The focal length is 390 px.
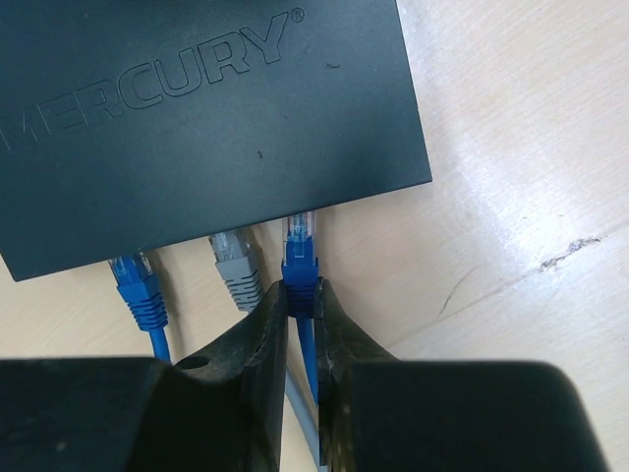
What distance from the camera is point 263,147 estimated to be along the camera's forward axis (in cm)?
11.7

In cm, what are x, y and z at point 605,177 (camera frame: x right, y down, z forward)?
(9.6, -2.0, 12.7)

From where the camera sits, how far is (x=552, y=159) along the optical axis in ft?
0.419

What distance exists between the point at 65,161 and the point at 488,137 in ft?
0.461

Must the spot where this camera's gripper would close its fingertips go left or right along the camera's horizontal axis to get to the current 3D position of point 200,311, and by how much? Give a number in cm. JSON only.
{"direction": "left", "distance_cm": 4.5}

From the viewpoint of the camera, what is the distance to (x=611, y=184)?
0.127 m

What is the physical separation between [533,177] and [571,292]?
4.6 centimetres

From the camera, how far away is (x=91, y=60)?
0.385ft

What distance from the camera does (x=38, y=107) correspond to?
12.2 centimetres

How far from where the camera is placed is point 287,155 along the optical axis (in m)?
0.117

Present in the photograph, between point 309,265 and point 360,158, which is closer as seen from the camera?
point 360,158

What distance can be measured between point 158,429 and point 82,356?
18.7 centimetres

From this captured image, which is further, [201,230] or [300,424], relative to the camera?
[300,424]

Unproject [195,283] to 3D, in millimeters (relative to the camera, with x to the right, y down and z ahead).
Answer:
(-51, 19, 164)

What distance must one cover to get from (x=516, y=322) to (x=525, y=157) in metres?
0.061

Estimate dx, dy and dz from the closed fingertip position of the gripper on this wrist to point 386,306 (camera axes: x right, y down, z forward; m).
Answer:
(0.033, 0.007, 0.004)

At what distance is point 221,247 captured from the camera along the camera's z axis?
141mm

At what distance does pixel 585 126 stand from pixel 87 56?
15.7cm

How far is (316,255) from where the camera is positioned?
15.1 centimetres

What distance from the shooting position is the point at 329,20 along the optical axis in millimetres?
104

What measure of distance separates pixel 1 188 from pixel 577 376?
223mm

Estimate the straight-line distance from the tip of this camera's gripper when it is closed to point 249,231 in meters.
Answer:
0.031

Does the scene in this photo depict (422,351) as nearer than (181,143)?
No

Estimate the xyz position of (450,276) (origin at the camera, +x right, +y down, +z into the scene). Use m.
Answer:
(0.050, 0.014, 0.145)

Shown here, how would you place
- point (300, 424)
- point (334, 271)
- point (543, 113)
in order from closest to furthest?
1. point (543, 113)
2. point (334, 271)
3. point (300, 424)

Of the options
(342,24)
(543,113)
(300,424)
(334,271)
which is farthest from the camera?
(300,424)

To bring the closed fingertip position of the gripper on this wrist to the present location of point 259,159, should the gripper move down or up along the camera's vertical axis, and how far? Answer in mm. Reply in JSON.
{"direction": "up", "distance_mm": 43}
